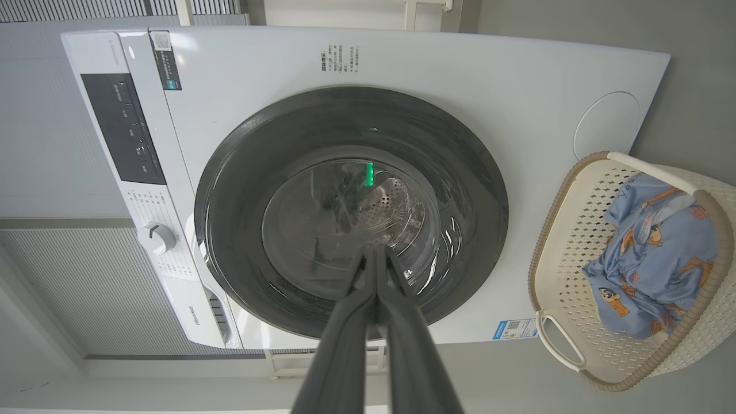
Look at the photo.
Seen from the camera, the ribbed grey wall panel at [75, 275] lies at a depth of 123.7cm.
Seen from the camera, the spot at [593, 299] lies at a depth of 45.5cm.
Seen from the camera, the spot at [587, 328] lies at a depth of 42.3cm.
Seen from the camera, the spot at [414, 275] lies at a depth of 50.6cm.
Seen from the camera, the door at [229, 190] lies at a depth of 36.9cm.
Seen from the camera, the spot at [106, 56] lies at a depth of 32.2cm.
